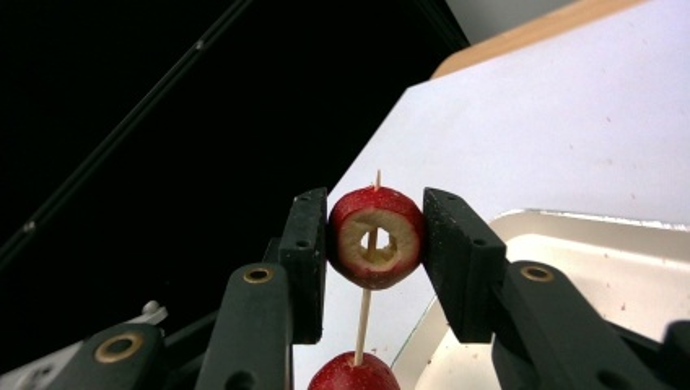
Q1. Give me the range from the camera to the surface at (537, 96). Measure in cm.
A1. Looking through the camera, the surface at (537, 96) is about 31.7 centimetres away.

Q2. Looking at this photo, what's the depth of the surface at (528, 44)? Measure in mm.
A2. The surface at (528, 44) lies at roughly 416 millimetres from the camera.

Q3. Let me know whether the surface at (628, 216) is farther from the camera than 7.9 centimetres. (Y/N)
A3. Y.

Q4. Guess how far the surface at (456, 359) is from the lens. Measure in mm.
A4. In camera coordinates, the surface at (456, 359) has a depth of 207 millimetres.

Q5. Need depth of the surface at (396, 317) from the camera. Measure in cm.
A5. Looking through the camera, the surface at (396, 317) is about 27.2 centimetres away.

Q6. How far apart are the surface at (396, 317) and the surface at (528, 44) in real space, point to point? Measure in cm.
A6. The distance of the surface at (396, 317) from the surface at (528, 44) is about 35.6 centimetres.

